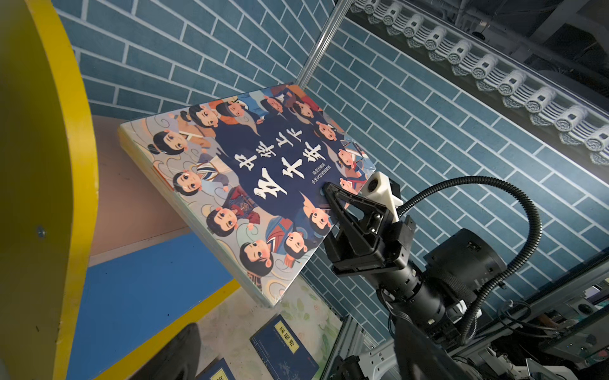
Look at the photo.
> I'd like to know the vertical offset, gripper frame, from my fingers' line to the big cartoon-face book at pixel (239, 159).
a) up 3.6 cm b) down 3.6 cm
a
> How should I move, left or right, to get my gripper in line with the big cartoon-face book?
a) left b) right
a
> How much more must the gripper move forward for its fingers to be level with the big cartoon-face book?
a) 13.8 cm b) 29.3 cm c) 132.2 cm d) 62.2 cm
a
> For the next grasp on the ribbed black hose at pixel (495, 281), shift left or shift right?
a) right b) left
a
